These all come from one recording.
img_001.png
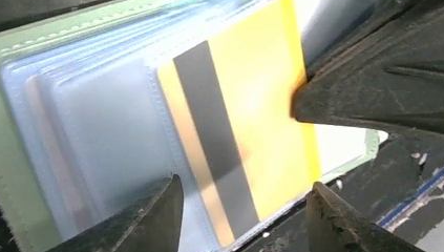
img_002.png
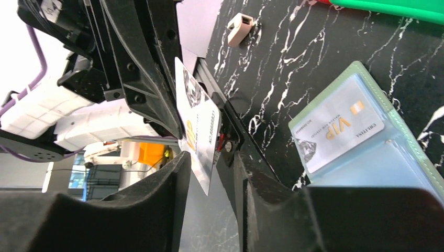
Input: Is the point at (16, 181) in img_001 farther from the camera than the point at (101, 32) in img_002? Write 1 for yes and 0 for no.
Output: 0
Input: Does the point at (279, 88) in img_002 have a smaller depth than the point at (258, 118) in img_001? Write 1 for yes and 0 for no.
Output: 0
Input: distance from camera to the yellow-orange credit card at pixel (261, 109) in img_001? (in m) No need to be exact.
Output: 0.16 m.
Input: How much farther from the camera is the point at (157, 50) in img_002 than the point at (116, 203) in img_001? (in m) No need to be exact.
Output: 0.04 m.
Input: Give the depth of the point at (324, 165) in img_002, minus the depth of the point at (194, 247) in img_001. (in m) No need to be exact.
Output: 0.05 m.
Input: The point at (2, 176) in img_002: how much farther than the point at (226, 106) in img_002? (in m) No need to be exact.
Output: 2.09 m.
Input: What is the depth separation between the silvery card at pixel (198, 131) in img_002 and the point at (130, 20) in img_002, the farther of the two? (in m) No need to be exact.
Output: 0.03 m.
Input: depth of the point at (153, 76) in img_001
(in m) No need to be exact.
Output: 0.13 m.
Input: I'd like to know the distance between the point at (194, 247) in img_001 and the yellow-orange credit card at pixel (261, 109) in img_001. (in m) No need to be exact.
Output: 0.06 m.
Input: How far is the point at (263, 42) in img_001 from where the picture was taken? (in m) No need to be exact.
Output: 0.15 m.
